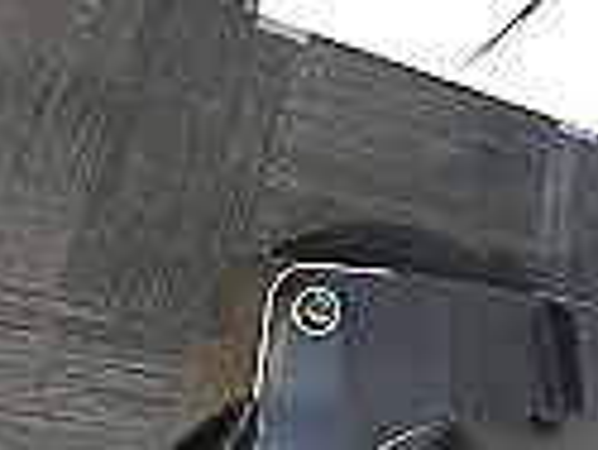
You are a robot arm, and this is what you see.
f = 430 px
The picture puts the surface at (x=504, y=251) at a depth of 85.7 centimeters.
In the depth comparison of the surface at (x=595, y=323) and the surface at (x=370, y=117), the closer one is the surface at (x=595, y=323).
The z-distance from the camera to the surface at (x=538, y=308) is 60.3 centimeters.
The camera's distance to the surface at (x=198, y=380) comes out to 69.5 centimeters.
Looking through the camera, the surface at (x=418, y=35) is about 78.4 centimeters away.
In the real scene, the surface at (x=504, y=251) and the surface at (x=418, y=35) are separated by 45.1 centimeters, point to point.
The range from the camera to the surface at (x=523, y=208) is 88.2 centimeters.
